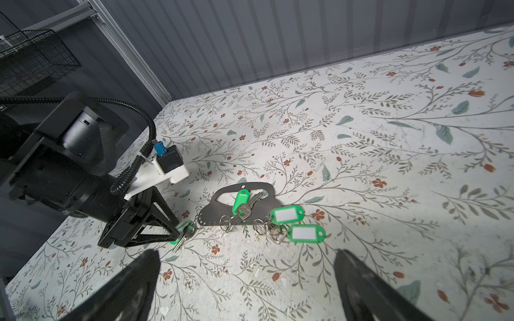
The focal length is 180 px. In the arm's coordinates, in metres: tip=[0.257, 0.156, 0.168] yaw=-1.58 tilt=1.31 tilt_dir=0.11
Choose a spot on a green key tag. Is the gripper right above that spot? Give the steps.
Green key tag: pixel (302, 233)
Where the gripper would land: (302, 311)
Error right in the image ≈ 0.017 m
Error up in the image ≈ 0.074 m
Image right, in the arm's axes = (cos(yaw), sin(yaw)) = (cos(-1.58), sin(-1.58)) = (-0.009, -1.000)
Image up, in the arm's axes = (-sin(yaw), cos(yaw)) = (1.000, -0.009)
Move = error right * image right + error up * image up = 0.017 * (-0.009, -1.000) + 0.074 * (1.000, -0.009) = (0.074, -0.018) m
Goal = tip + move = (0.257, 0.156) + (0.074, -0.018) = (0.331, 0.138) m
Length of the move = sqrt(0.074^2 + (-0.018)^2) = 0.076 m
Lined up (within 0.02 m)? 0.076 >= 0.02, so no
